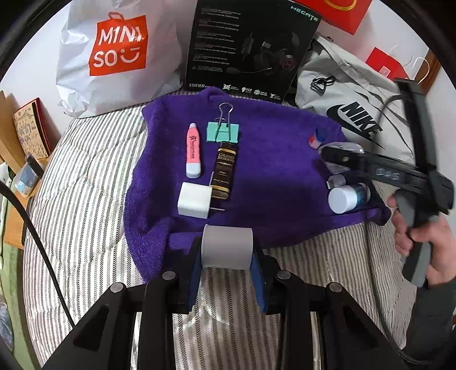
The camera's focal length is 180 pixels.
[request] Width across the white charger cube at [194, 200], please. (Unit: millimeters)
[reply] 29 mm
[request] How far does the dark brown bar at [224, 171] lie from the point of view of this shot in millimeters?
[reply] 195 mm
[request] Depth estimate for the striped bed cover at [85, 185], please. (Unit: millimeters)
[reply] 168 mm
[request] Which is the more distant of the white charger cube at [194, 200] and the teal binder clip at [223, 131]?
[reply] the teal binder clip
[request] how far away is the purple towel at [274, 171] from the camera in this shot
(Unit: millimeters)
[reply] 224 mm
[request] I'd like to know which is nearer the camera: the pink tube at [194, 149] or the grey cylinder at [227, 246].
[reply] the grey cylinder
